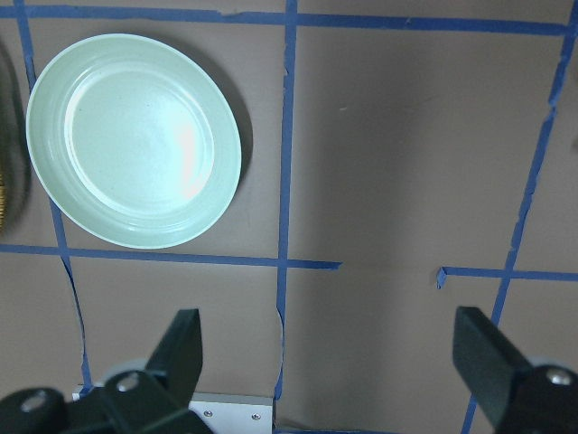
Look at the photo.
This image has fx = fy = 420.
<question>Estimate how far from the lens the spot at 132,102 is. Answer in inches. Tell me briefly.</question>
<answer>The distance between the lens and the spot at 132,102 is 15.1 inches.</answer>
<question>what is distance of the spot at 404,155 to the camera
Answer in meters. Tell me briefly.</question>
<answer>The range from the camera to the spot at 404,155 is 0.399 meters.</answer>
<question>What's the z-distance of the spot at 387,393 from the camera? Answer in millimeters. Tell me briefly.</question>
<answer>The camera is separated from the spot at 387,393 by 511 millimeters.</answer>
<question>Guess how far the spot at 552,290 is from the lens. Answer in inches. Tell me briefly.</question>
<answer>The spot at 552,290 sits 17.7 inches from the camera.</answer>
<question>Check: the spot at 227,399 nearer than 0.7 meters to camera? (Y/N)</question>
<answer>Y</answer>
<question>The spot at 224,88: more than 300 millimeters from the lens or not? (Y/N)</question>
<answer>Y</answer>
